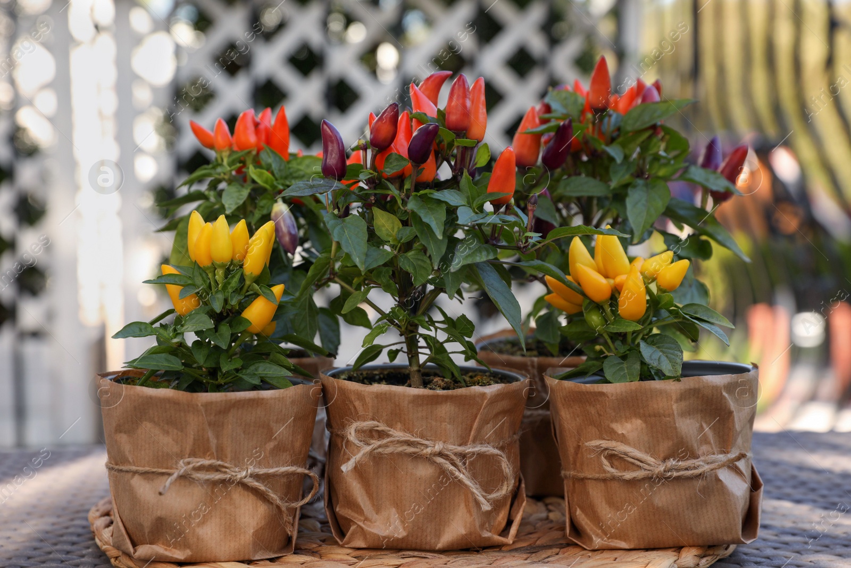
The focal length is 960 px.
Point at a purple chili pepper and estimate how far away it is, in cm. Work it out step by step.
Pixel: (332, 151)
Edge pixels: (326, 120), (337, 180)
Size in pixels = √((337 − 326)² + (180 − 120)²) = 61 px
Physical size ≈ 3.4 cm
Distance = focal length × physical size ÷ size in pixels = 960 × 3.4 ÷ 61 = 53.5 cm
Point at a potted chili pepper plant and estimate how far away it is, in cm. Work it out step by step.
Pixel: (419, 326)
Edge pixels: (423, 84), (423, 548)
Size in pixels = 548 − 84 = 464 px
Physical size ≈ 26.3 cm
Distance = focal length × physical size ÷ size in pixels = 960 × 26.3 ÷ 464 = 54.4 cm
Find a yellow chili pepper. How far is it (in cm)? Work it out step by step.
Pixel: (257, 253)
Edge pixels: (248, 281), (270, 221)
Size in pixels = √((270 − 248)² + (281 − 221)²) = 64 px
Physical size ≈ 3.6 cm
Distance = focal length × physical size ÷ size in pixels = 960 × 3.6 ÷ 64 = 54.0 cm
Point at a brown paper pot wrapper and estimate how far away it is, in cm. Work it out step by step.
Pixel: (203, 438)
Edge pixels: (110, 472), (304, 465)
Size in pixels = √((304 − 110)² + (472 − 465)²) = 194 px
Physical size ≈ 10.7 cm
Distance = focal length × physical size ÷ size in pixels = 960 × 10.7 ÷ 194 = 52.9 cm
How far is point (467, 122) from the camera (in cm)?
53.4
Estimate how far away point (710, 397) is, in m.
0.54
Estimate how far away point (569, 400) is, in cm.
55.5
